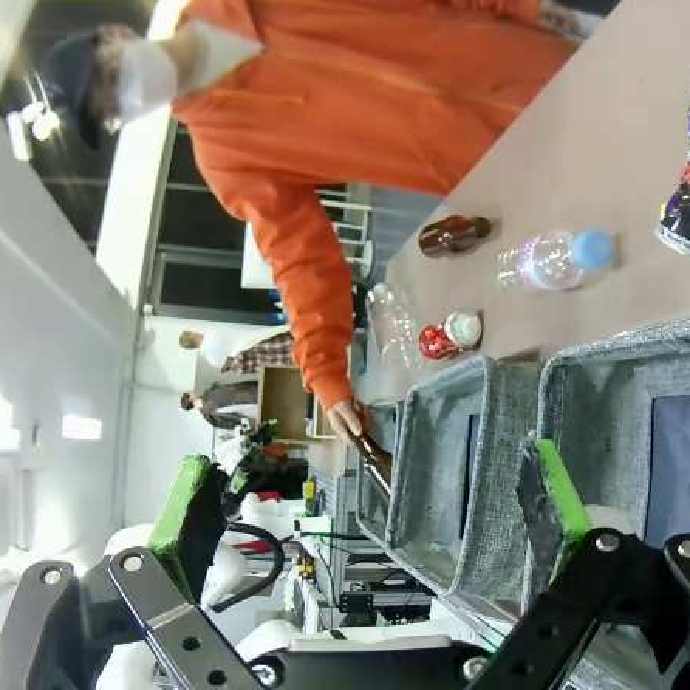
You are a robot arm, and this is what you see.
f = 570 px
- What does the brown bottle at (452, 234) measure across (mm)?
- Close to 52 mm.
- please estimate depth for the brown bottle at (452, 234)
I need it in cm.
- 74.4 cm or so.
